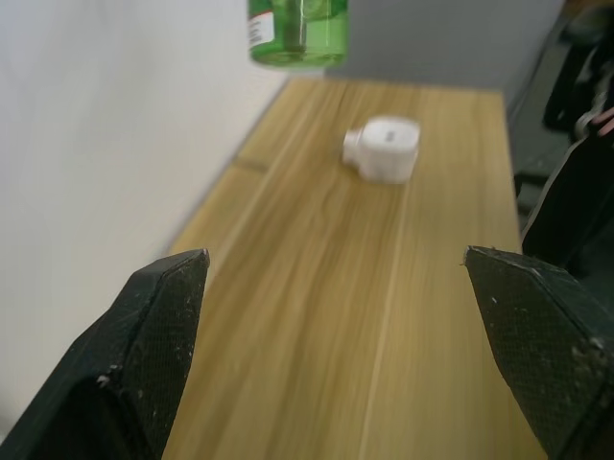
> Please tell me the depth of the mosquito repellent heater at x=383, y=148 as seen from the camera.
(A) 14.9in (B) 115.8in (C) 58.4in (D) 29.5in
A
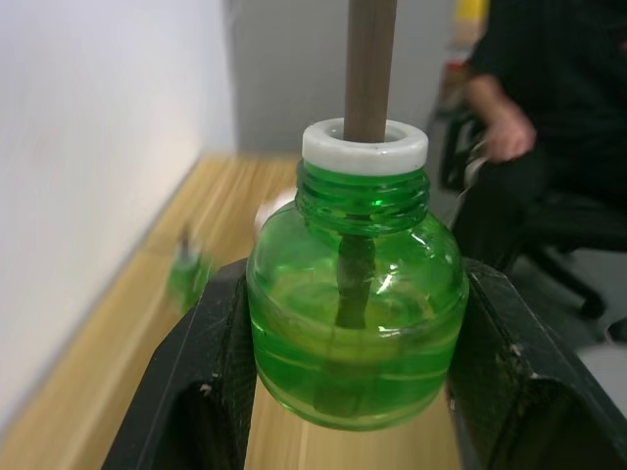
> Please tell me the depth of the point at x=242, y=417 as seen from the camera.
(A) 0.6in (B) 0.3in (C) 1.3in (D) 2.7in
D
